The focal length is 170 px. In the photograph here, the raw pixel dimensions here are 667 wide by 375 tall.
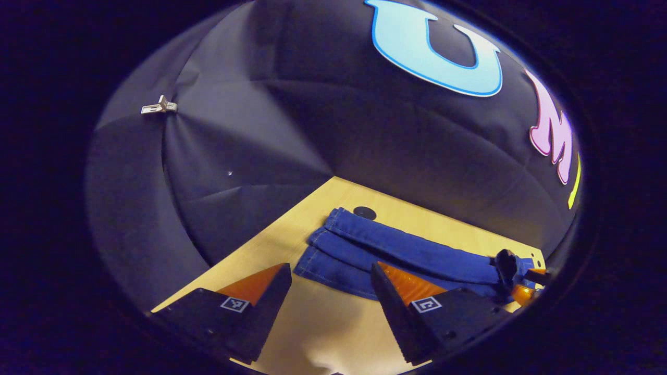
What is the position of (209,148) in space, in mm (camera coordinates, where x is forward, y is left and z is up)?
(368, 354, 137)

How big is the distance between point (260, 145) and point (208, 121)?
18.7cm

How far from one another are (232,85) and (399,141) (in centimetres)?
48.0

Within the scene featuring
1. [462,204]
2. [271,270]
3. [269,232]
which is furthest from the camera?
[462,204]

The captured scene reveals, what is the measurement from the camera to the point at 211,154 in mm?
380

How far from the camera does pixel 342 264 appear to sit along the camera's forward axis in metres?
0.244

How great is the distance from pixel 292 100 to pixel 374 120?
221 millimetres

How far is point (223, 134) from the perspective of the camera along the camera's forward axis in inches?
14.71

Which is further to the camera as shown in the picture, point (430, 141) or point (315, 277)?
point (430, 141)

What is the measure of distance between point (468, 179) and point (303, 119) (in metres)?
0.464

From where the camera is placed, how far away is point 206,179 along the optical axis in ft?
1.300

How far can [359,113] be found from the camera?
33.5 centimetres

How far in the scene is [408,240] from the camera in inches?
12.07

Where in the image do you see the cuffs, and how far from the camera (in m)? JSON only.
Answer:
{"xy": [323, 250], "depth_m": 0.260}

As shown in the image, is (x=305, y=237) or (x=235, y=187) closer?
(x=305, y=237)

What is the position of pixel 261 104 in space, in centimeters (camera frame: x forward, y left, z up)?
(37.4, 19.7, 26.9)

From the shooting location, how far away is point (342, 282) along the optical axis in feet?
0.699

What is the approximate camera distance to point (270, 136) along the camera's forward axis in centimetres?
42.9
